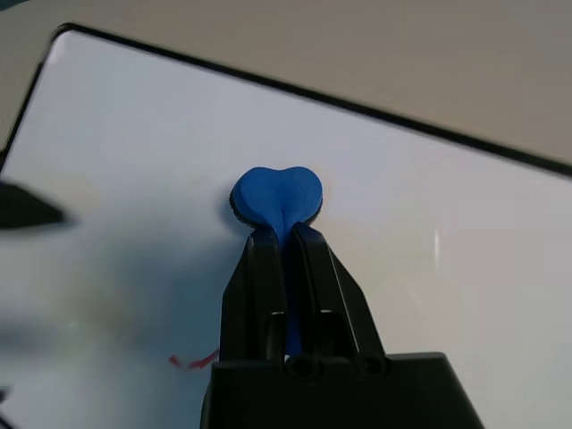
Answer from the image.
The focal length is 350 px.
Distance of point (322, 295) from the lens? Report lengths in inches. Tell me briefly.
The distance from the camera to point (322, 295) is 4 in.
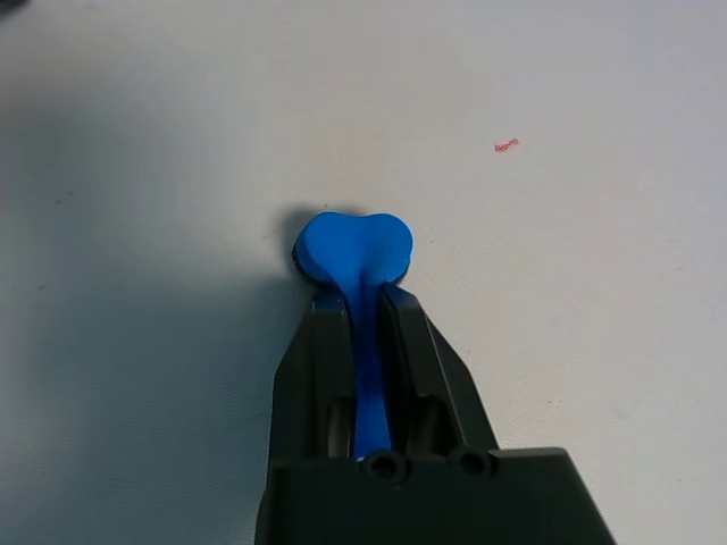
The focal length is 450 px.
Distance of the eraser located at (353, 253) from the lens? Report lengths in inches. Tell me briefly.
The distance from the camera to the eraser located at (353, 253) is 5 in.
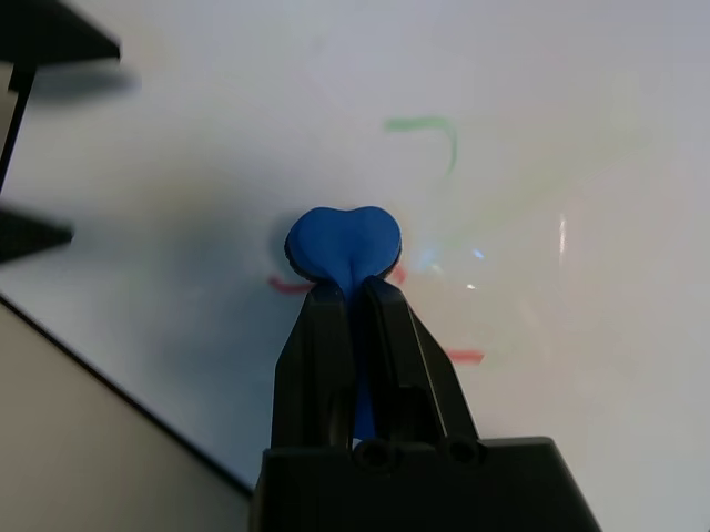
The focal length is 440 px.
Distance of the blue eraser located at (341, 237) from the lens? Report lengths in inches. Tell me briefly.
The distance from the camera to the blue eraser located at (341, 237) is 5 in.
